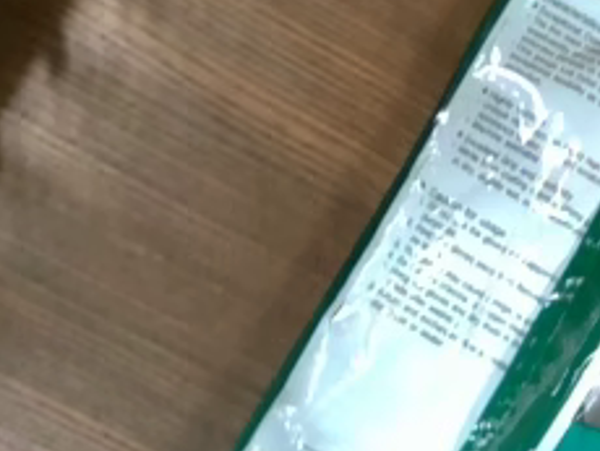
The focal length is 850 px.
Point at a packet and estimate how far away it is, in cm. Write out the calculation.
Position in the image: (502, 207)
Opposite edges: (367, 226), (530, 321)
Apparent size = sqrt((530 - 367)^2 + (321 - 226)^2) = 189 px
True size: about 5.2 cm
Distance from the camera = focal length * true size / apparent size = 850 * 5.2 / 189 = 23.4 cm
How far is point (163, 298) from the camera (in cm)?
25.2
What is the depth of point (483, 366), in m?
0.232
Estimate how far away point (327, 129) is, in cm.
25.9
